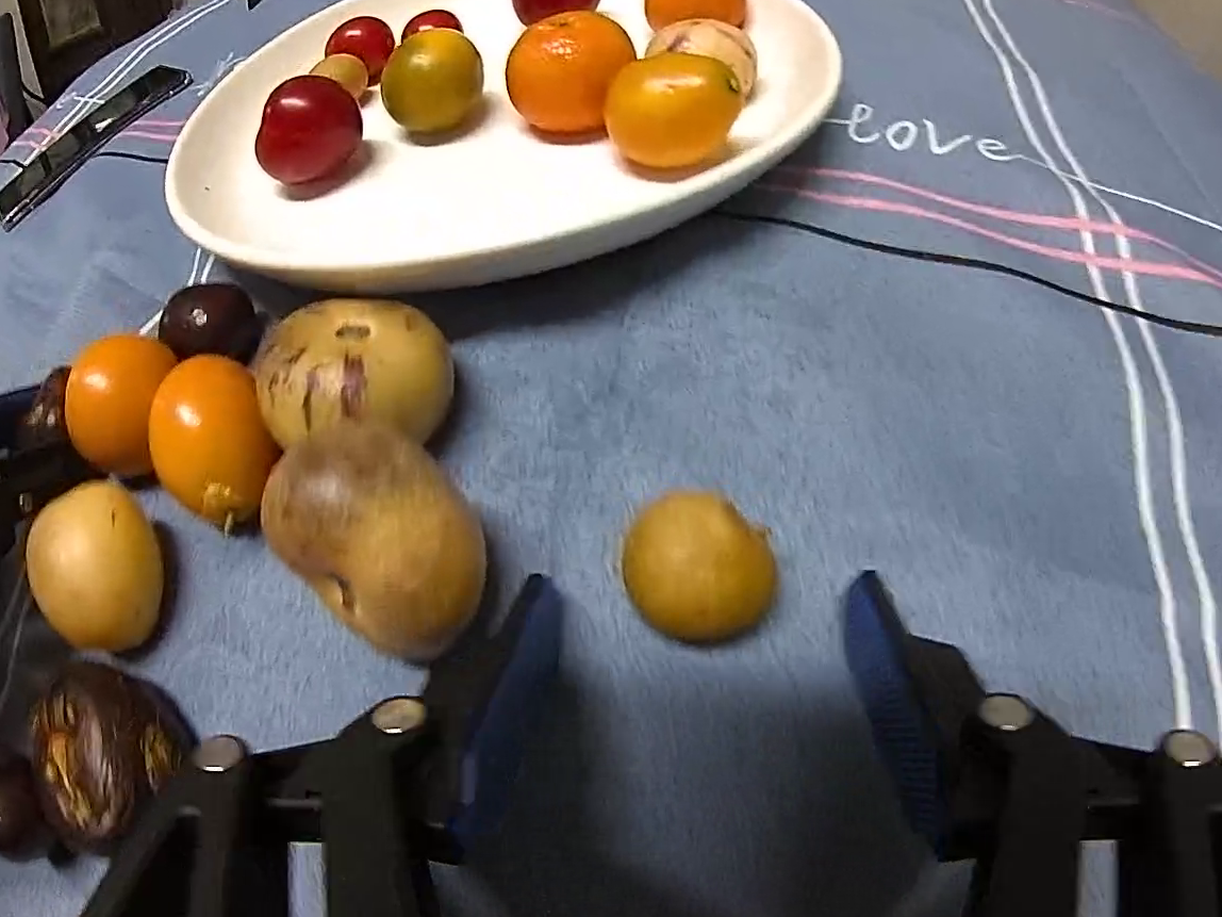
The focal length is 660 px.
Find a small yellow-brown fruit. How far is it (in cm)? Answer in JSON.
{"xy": [698, 566], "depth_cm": 10.8}
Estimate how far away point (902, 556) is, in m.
0.131
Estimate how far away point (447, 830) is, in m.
0.061
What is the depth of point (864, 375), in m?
0.157
